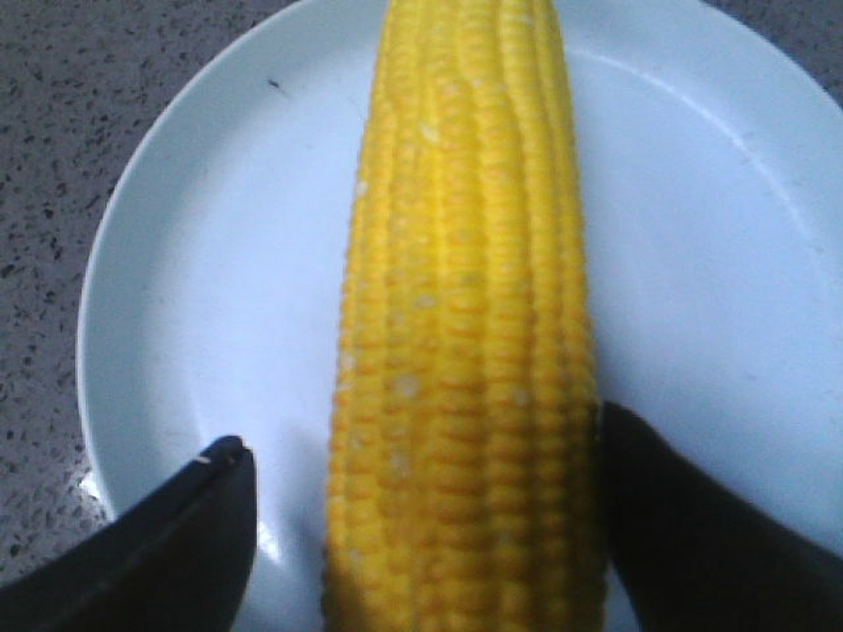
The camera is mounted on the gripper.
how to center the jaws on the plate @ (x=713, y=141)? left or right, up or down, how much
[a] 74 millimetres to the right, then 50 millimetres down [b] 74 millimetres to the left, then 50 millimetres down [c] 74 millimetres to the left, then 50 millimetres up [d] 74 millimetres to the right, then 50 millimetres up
d
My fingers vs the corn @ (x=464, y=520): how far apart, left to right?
4 millimetres to the right
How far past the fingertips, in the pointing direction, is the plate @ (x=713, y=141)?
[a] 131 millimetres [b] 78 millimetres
b
